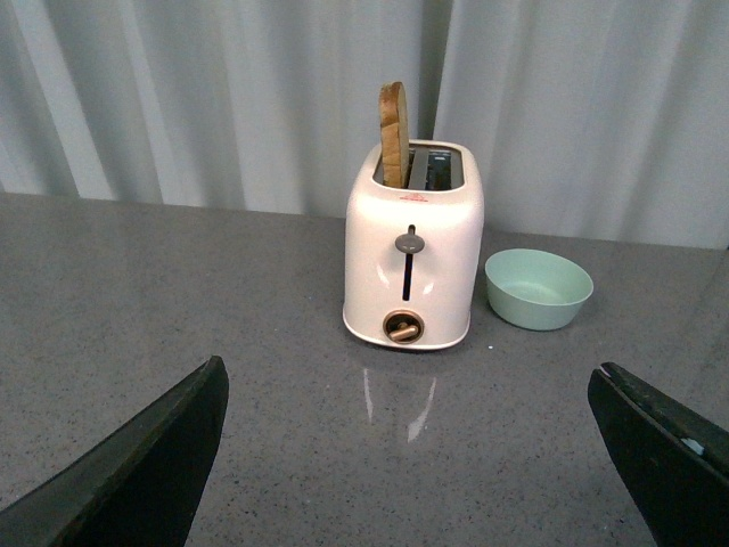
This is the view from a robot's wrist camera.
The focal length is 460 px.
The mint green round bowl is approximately 11.6 centimeters in width.
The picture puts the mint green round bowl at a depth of 56.4 centimeters.
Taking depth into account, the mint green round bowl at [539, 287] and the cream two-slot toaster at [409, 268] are 24.8 centimeters apart.
